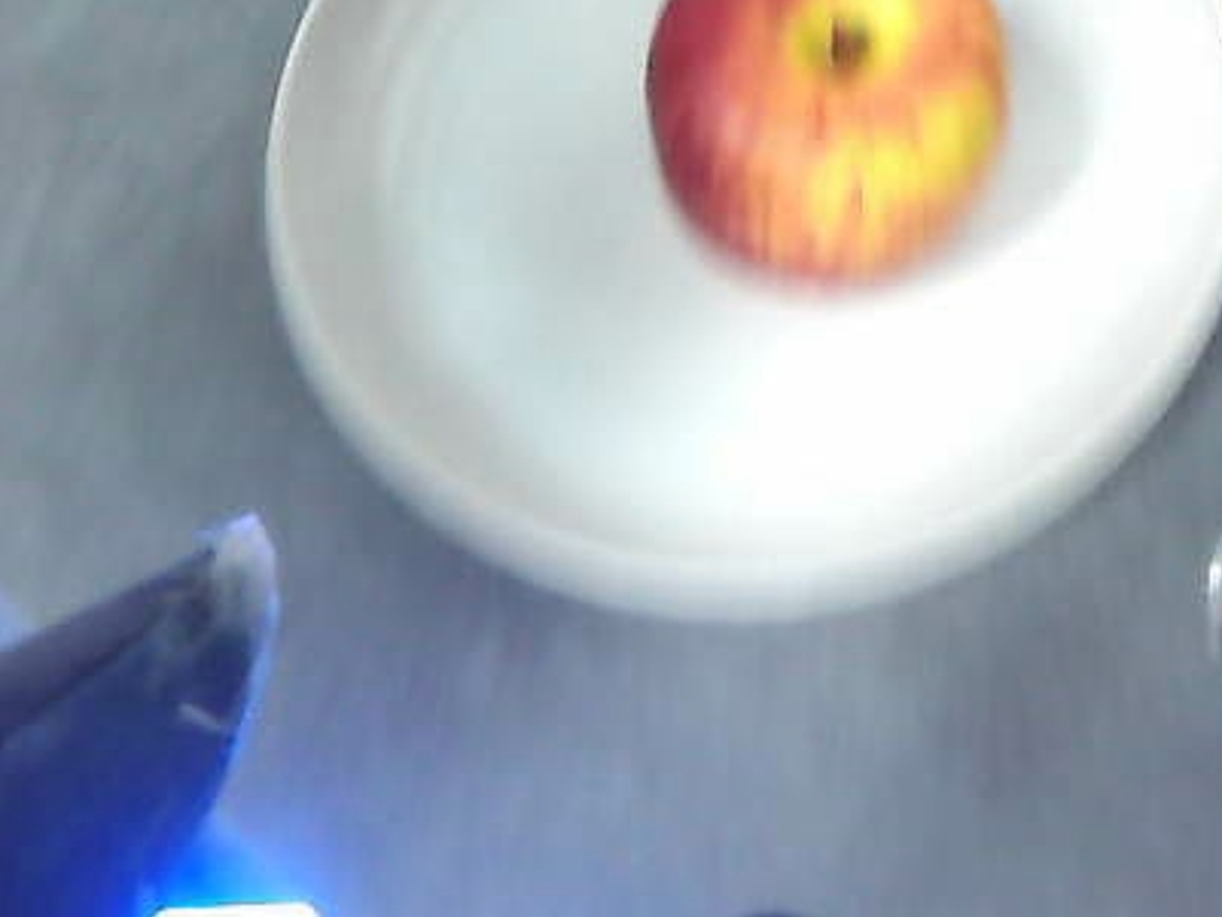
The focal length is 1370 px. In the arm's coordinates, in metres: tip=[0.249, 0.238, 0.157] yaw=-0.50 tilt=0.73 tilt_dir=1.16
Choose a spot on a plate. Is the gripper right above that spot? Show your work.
Plate: at (662, 431)
Going straight down, the gripper lands at: (803, 698)
Offset right in the picture: about -0.029 m
Offset up in the picture: about 0.054 m
Picture right, in the arm's axes = (cos(yaw), sin(yaw)) = (cos(-0.50), sin(-0.50)) = (0.878, -0.479)
Picture up, in the arm's axes = (-sin(yaw), cos(yaw)) = (0.479, 0.878)
Move = offset right * picture right + offset up * picture up = -0.029 * (0.878, -0.479) + 0.054 * (0.479, 0.878) = (0.000, 0.061) m
Target = tip + move = (0.249, 0.238) + (0.000, 0.061) = (0.249, 0.299) m
Length of the move = sqrt(0.000^2 + 0.061^2) = 0.061 m
Lined up (within 0.02 m)? 0.061 >= 0.02, so no
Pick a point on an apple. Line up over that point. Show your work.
Apple: at (827, 59)
Going straight down, the gripper lands at: (803, 698)
Offset right in the picture: about 0.008 m
Offset up in the picture: about 0.101 m
Picture right, in the arm's axes = (cos(yaw), sin(yaw)) = (cos(-0.50), sin(-0.50)) = (0.878, -0.479)
Picture up, in the arm's axes = (-sin(yaw), cos(yaw)) = (0.479, 0.878)
Move = offset right * picture right + offset up * picture up = 0.008 * (0.878, -0.479) + 0.101 * (0.479, 0.878) = (0.055, 0.085) m
Target = tip + move = (0.249, 0.238) + (0.055, 0.085) = (0.304, 0.323) m
Length of the move = sqrt(0.055^2 + 0.085^2) = 0.101 m
Lined up already (within 0.02 m)? 0.101 >= 0.02, so no
